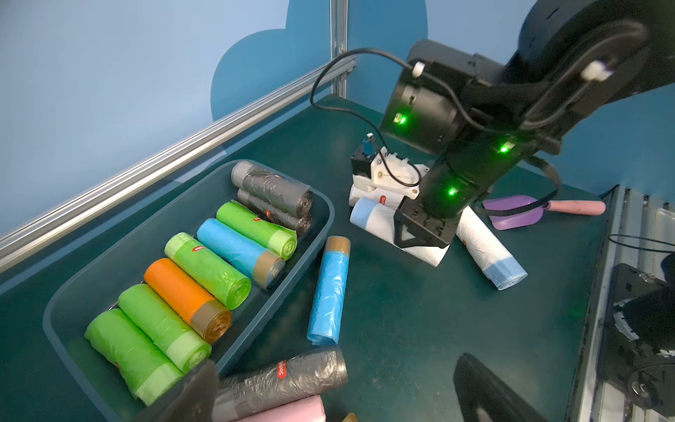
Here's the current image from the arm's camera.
**Question:** How long is the grey roll near (284, 192) in actual size? Use a full sentence.
**Answer:** Physically, the grey roll near (284, 192) is about 147 mm in length.

**Question:** What's the camera depth reading for the grey roll near (284, 192)? Tell me briefly.
**Answer:** The grey roll near (284, 192) sits 367 mm from the camera.

**Question:** How far is the green roll near (148, 372) away from the grey roll near (284, 192)? Use a full sentence.
**Answer:** The direct distance between the green roll near (148, 372) and the grey roll near (284, 192) works out to 265 mm.

**Question:** how far is the pink roll near (310, 406) from the blue roll near (329, 296) in real life
Use a full sentence.
**Answer:** The direct distance between the blue roll near (329, 296) and the pink roll near (310, 406) works out to 115 mm.

**Question:** Nearer to camera: the pink roll near (310, 406), or the blue roll near (329, 296)? Use a full sentence.
**Answer:** From the camera's viewpoint, the closer of the pink roll near (310, 406) and the blue roll near (329, 296) is the pink roll.

